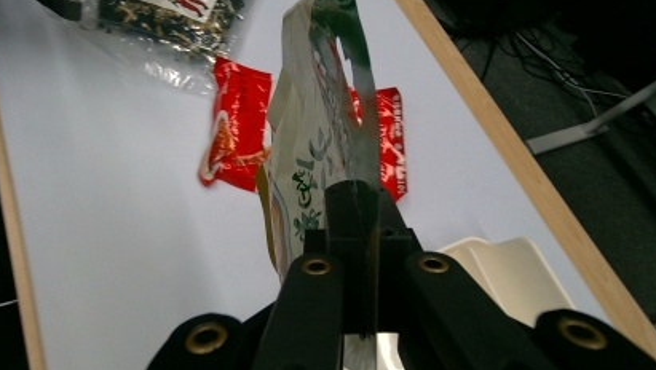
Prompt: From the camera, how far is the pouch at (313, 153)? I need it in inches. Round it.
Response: 5

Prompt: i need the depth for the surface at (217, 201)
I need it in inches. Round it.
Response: 13

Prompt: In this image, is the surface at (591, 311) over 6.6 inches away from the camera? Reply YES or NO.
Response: YES

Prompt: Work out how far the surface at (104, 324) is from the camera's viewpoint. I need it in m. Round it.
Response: 0.27

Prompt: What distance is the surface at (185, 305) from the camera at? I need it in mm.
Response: 289

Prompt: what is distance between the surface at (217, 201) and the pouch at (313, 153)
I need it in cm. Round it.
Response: 23

